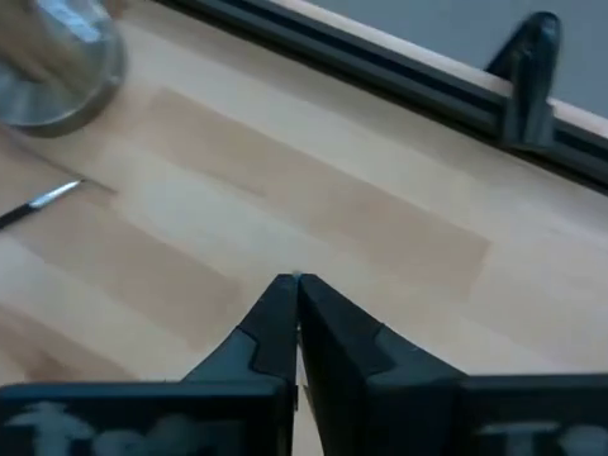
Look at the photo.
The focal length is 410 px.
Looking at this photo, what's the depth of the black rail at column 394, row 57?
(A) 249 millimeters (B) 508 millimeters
(A)
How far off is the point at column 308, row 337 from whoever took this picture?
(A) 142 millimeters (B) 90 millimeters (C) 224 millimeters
(B)
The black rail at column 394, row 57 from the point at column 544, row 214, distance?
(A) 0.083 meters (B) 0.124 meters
(B)
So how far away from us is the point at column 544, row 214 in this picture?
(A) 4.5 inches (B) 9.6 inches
(B)
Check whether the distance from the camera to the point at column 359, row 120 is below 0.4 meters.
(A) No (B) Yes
(B)
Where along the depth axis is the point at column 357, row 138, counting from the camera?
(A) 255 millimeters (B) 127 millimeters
(A)
